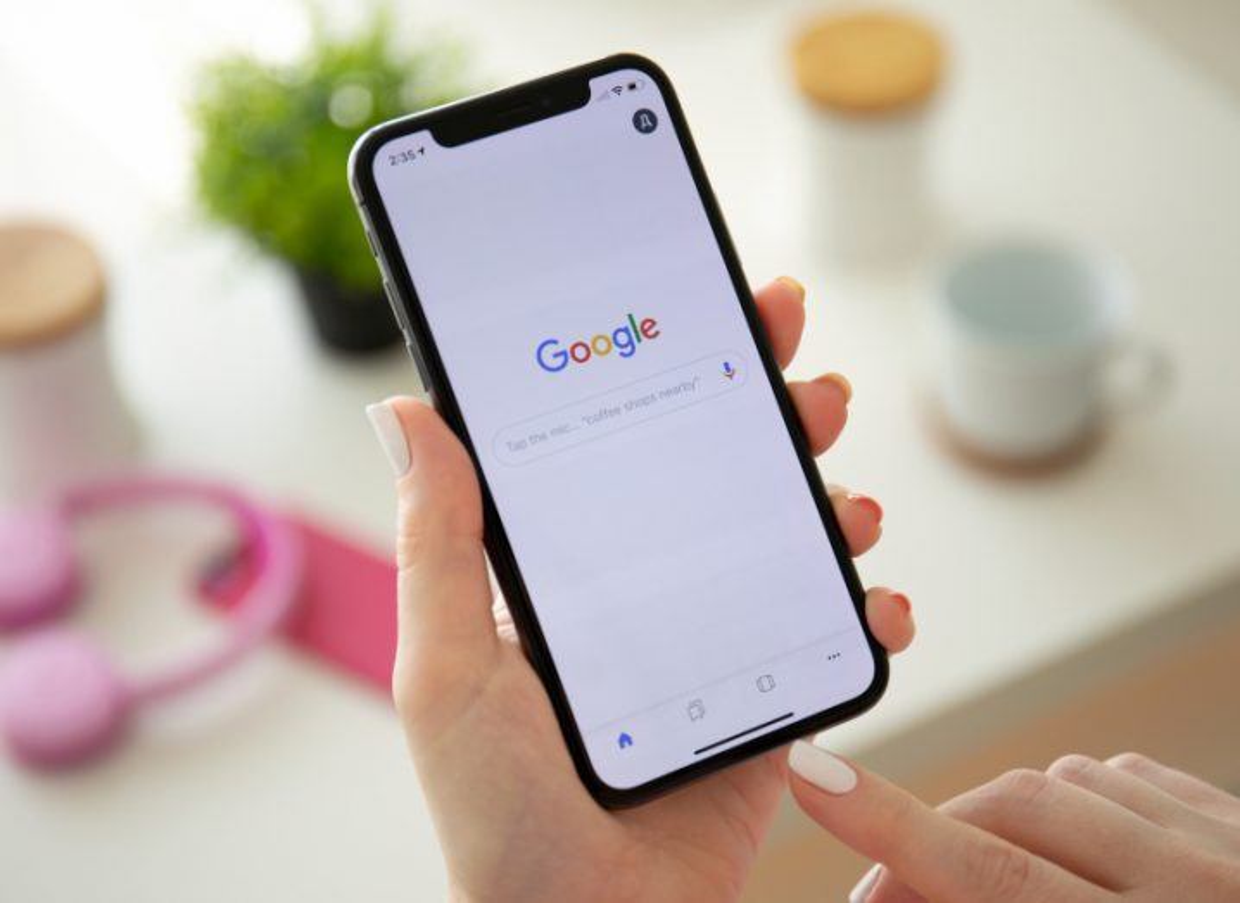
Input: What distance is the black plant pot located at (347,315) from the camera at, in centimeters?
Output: 142.4 centimeters
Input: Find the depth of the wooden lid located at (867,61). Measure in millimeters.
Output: 1447 millimeters
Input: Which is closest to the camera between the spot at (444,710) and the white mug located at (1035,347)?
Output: the spot at (444,710)
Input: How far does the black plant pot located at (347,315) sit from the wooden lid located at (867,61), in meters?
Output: 0.307 meters
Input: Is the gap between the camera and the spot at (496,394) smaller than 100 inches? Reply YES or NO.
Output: YES
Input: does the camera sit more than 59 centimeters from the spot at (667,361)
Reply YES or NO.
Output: YES
